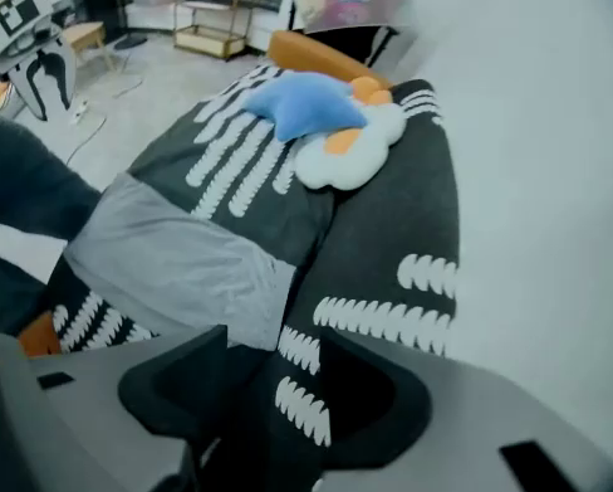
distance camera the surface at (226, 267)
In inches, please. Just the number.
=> 14.6
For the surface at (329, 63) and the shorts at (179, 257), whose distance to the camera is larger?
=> surface at (329, 63)
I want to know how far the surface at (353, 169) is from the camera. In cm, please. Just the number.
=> 41.7
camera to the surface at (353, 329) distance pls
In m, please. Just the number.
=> 0.242
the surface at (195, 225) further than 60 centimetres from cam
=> No
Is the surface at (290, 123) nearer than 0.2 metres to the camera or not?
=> No
